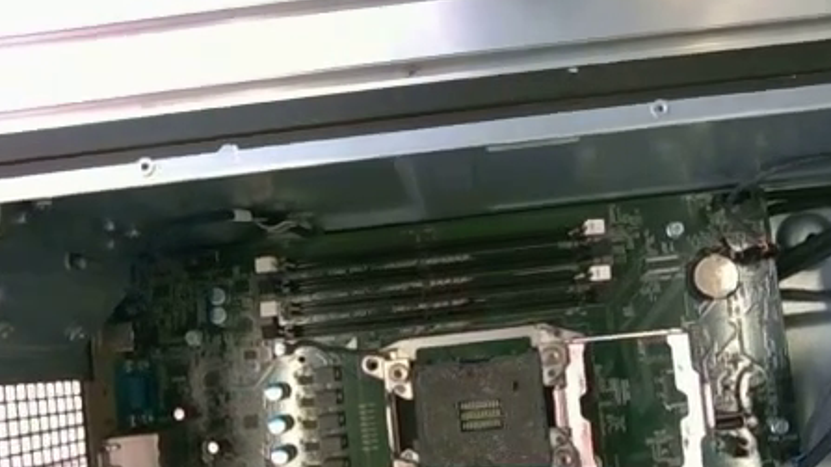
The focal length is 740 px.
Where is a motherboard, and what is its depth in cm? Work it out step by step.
Pixel: (305, 365)
Edges: (119, 433), (790, 419)
Span in the image = sqrt((790 - 119)**2 + (433 - 419)**2) = 671 px
True span ~ 29.8 cm
Depth = focal length * true span / span in the image = 740 * 29.8 / 671 = 32.9 cm
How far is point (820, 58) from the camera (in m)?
0.195
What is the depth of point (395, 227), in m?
0.343
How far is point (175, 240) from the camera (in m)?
0.319
